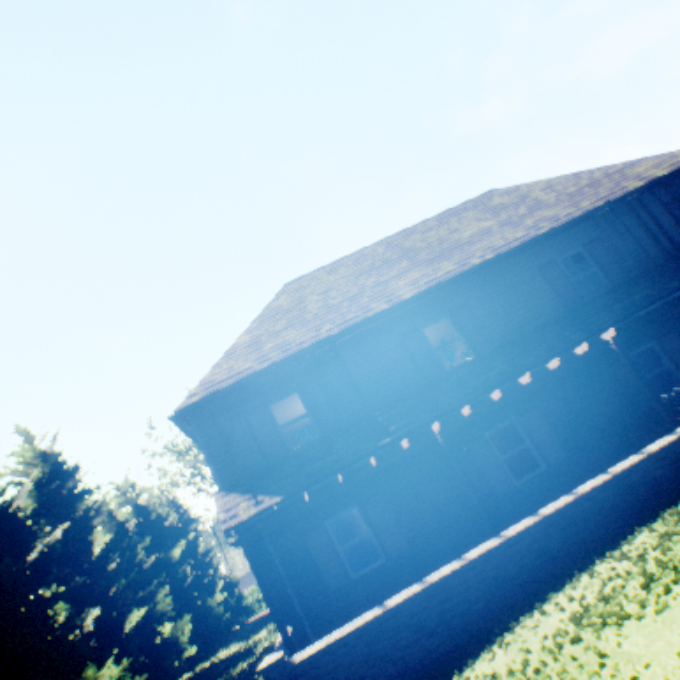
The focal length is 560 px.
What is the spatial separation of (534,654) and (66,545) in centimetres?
1770

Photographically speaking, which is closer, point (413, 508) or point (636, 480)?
point (636, 480)

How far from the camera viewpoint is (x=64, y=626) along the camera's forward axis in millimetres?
14965

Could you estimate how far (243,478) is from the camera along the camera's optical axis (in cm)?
1510

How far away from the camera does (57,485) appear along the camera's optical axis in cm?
2117

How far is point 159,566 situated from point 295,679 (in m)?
24.9

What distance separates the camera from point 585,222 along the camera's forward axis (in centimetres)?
1843

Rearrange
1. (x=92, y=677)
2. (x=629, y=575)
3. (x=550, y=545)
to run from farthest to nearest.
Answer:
1. (x=92, y=677)
2. (x=550, y=545)
3. (x=629, y=575)

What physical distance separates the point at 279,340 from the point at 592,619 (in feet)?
38.1

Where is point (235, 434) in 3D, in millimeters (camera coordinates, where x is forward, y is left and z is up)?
(15475, 2919, -2595)

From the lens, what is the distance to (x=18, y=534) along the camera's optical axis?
1578cm

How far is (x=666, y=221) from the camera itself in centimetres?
1861

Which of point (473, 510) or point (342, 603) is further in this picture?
point (473, 510)

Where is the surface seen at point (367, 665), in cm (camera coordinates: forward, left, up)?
(935, -42, -530)

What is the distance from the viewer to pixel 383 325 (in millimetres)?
16819

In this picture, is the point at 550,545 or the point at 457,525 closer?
the point at 550,545

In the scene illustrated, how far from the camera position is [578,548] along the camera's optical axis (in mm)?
10175

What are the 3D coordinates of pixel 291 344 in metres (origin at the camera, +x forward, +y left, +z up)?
(16.74, 1.48, -0.13)

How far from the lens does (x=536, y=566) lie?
32.9 ft

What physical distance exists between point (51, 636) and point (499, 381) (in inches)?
546

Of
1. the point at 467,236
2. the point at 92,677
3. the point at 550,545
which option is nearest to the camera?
the point at 550,545

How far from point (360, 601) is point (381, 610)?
16.7 feet

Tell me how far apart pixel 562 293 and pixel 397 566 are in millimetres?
9410
